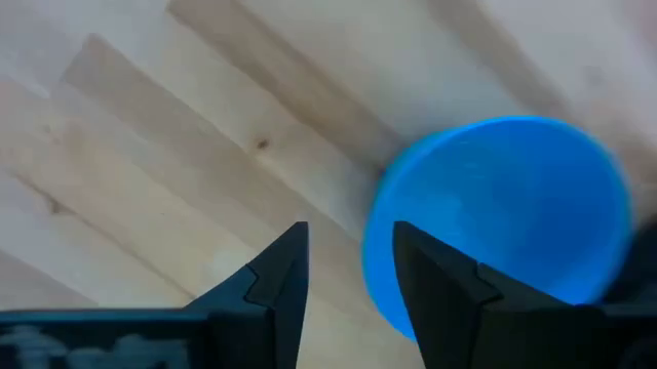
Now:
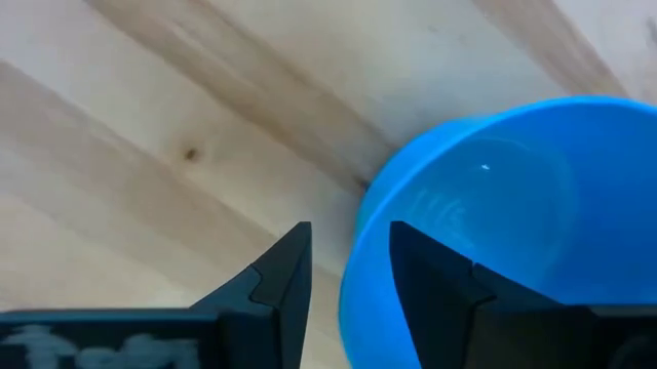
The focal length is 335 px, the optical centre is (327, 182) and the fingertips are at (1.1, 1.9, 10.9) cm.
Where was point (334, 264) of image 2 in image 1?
[354, 232]
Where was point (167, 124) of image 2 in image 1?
[248, 122]
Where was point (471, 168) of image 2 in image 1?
[458, 164]
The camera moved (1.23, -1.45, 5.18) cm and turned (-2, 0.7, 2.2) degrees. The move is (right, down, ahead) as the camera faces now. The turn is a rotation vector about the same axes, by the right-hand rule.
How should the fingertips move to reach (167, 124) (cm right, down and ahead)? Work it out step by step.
Same point in image 1: (248, 122)
Lens distortion: small
Corrected for the turn = (248, 122) rotated by (2, -0.7, -2.2) degrees = (241, 113)
Shift in x = 241 - 167 = 74 px
Pixels from centre = 241 - 327 = -86 px
Depth = (focal length × move right - pixels from centre × move ahead) / shift = (335 × 1.23 - (-86) × 5.18) / 74 = (412.05 - (-445.48)) / 74 = 857.53 / 74 = 11.6 cm
Right of the camera = (x - centre x) × depth / focal length = (167 - 327) × 11.6 / 335 = -5.5 cm
Down from the camera = (y - centre y) × depth / focal length = (124 - 182) × 11.6 / 335 = -2.0 cm
Offset = (right, down, depth) - fingertips = (-5.5, -2.0, 11.6) - (1.1, 1.9, 10.9) = (-6.6, -3.9, 0.7) cm
Between the fingers? no
